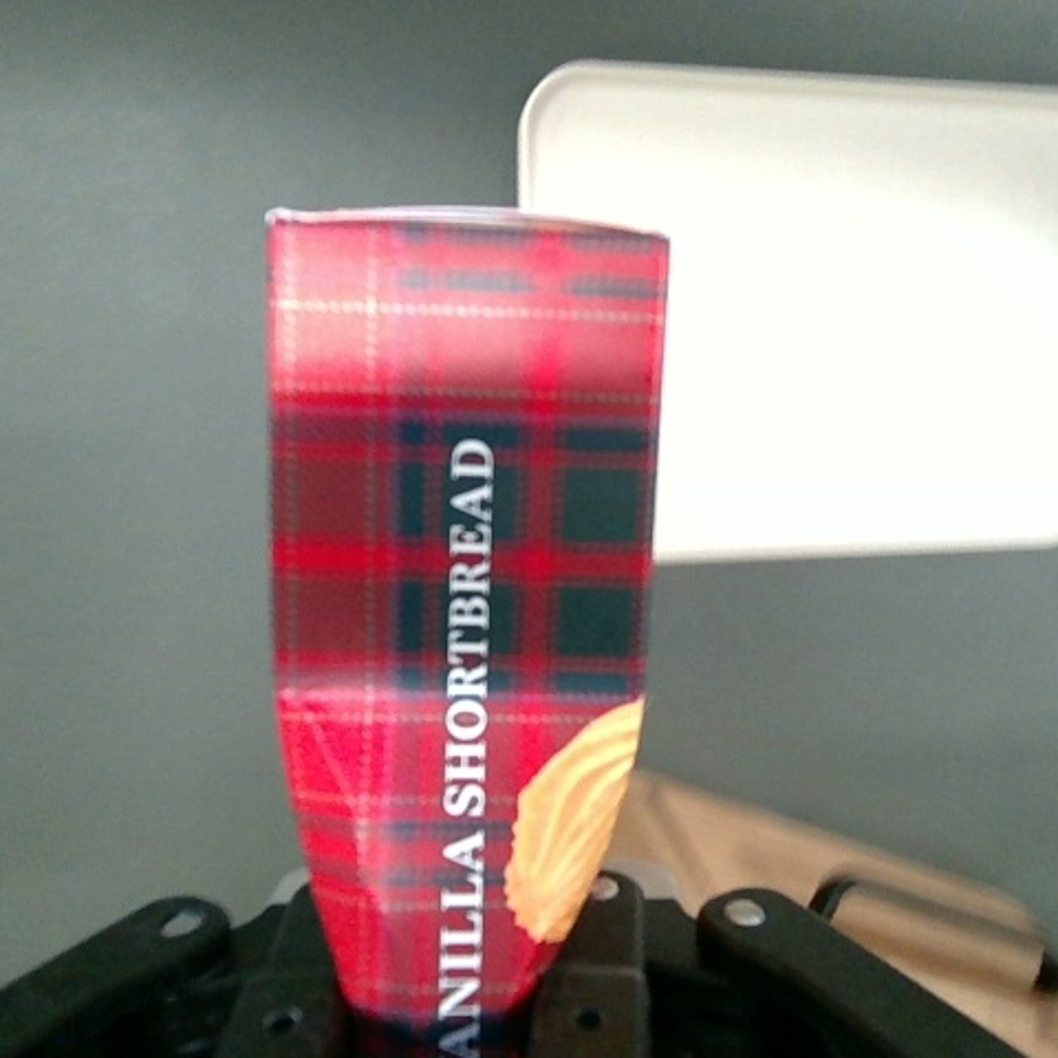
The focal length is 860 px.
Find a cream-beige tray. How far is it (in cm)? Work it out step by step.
Location: (869, 307)
Edges: (813, 556), (839, 78)
Apparent size = √((839 − 813)² + (556 − 78)²) = 479 px
Physical size ≈ 27.3 cm
Distance from the camera = focal length × physical size ÷ apparent size = 860 × 27.3 ÷ 479 = 49.0 cm
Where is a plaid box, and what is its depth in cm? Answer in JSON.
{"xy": [461, 618], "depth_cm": 9.2}
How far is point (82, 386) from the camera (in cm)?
44.2
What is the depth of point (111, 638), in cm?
47.7
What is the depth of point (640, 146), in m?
0.458
